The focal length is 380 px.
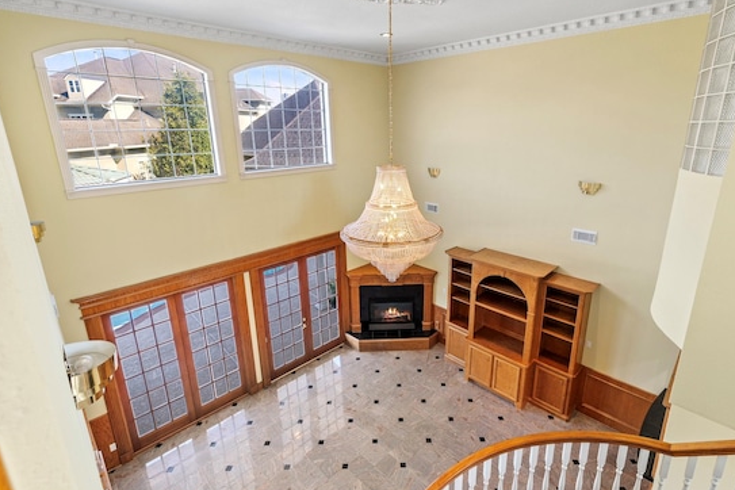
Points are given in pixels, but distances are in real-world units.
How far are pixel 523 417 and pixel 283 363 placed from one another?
3.90 metres

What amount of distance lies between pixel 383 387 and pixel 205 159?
14.4ft

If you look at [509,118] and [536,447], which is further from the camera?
[509,118]

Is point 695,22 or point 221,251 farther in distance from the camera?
point 221,251

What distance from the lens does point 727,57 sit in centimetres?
224

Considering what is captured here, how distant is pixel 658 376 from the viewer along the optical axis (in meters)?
4.70

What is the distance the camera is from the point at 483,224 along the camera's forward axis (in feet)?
20.0

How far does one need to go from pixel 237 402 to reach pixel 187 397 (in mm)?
760

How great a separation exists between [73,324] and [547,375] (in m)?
6.01

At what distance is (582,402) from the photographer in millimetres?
5497

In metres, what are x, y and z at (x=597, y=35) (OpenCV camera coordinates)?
(2.73, -2.48, 4.28)

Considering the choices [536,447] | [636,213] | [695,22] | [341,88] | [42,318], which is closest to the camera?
[42,318]

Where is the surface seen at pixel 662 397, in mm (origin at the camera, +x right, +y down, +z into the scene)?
(3565, 1833, 4468)

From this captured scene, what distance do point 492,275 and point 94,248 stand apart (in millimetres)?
5135

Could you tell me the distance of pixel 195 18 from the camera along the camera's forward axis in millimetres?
4346

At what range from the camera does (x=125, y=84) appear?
4.55 m

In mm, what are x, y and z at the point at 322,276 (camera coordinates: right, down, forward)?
(-783, 561, 6998)

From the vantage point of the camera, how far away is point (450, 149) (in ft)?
20.6

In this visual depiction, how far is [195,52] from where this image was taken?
4.77 m

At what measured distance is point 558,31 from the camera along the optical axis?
14.9 ft

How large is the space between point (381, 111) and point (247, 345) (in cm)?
459

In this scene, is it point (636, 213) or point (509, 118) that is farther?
point (509, 118)

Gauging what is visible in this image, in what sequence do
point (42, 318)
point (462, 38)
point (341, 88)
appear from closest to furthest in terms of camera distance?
1. point (42, 318)
2. point (462, 38)
3. point (341, 88)
